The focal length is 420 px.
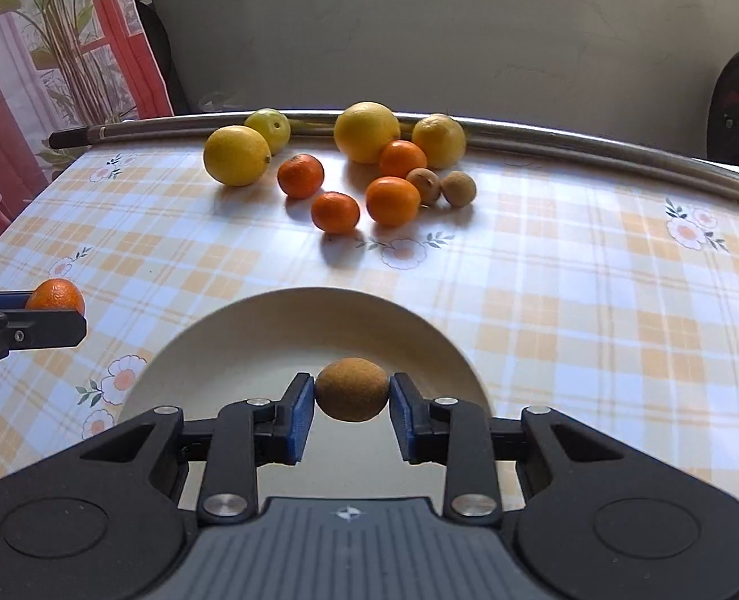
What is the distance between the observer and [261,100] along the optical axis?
1.493m

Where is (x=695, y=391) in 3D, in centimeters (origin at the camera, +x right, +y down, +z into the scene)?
(19.4, 5.7, 19.3)

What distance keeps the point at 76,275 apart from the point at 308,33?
127.7cm

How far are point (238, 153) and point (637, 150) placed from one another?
36.3 centimetres

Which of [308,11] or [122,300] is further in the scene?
[308,11]

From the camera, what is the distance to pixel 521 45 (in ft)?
3.506

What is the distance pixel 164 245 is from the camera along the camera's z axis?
1.075ft

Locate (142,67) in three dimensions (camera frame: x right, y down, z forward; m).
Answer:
(-0.544, -0.555, 0.798)

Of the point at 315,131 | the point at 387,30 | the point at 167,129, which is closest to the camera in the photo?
the point at 315,131

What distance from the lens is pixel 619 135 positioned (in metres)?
1.175

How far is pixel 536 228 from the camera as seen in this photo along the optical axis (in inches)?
11.57

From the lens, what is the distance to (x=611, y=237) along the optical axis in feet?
0.914

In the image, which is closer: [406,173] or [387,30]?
[406,173]

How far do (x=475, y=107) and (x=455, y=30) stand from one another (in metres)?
0.277

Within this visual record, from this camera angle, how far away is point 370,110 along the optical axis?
0.332 metres

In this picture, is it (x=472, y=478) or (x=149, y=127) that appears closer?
(x=472, y=478)

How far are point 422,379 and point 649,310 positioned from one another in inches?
6.32

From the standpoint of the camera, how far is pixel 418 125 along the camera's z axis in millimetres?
333

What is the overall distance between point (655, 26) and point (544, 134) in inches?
42.70

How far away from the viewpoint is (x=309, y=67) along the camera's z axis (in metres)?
1.335

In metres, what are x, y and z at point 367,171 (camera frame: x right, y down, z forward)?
(-0.001, -0.113, 0.362)

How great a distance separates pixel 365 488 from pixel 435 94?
1376 millimetres

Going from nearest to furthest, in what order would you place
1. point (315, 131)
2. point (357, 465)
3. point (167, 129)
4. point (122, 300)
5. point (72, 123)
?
point (357, 465) < point (122, 300) < point (315, 131) < point (167, 129) < point (72, 123)
